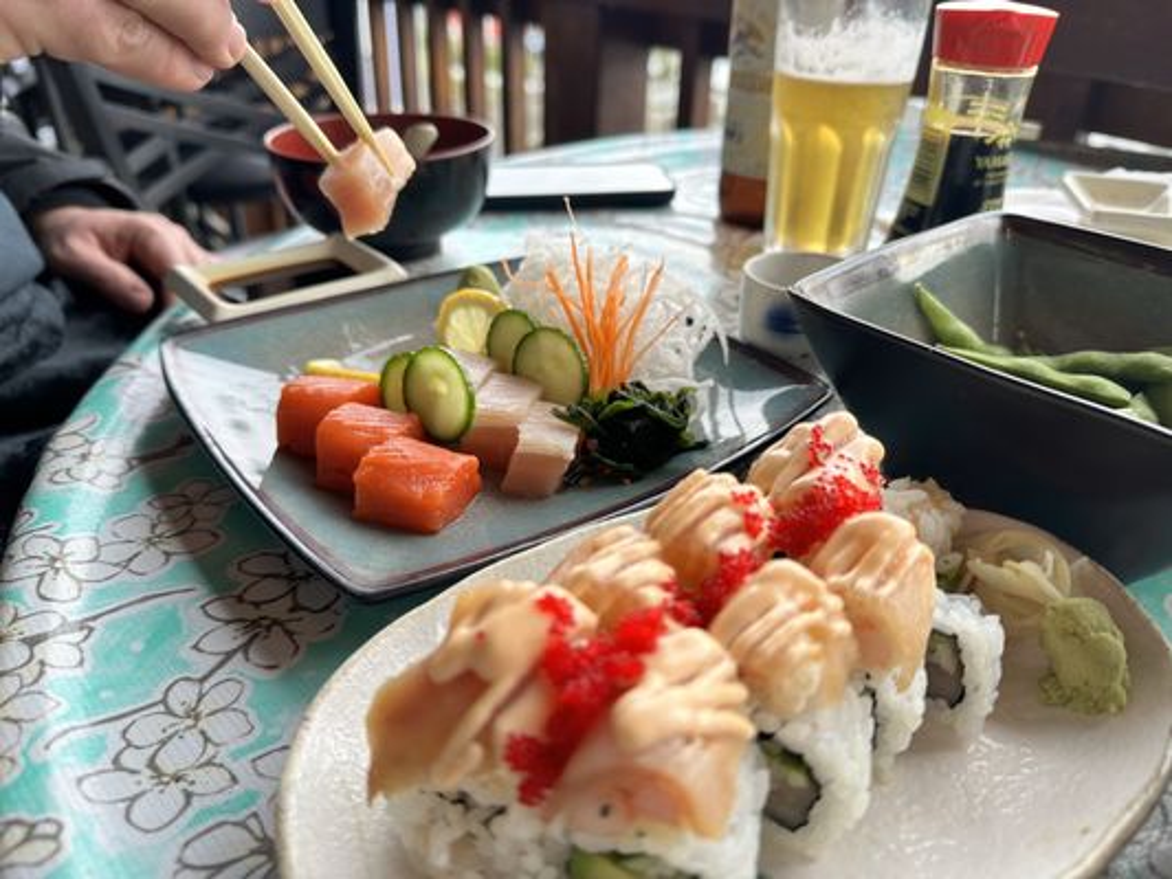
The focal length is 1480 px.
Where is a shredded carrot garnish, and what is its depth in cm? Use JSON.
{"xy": [605, 317], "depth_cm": 57.1}
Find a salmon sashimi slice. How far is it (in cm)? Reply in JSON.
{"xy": [414, 484], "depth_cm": 48.2}
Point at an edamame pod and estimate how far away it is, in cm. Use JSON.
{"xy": [1049, 376], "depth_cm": 48.3}
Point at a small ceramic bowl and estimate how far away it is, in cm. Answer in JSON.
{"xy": [421, 196], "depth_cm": 67.0}
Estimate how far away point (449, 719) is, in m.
0.356
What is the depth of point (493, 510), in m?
0.499
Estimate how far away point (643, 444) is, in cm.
52.1
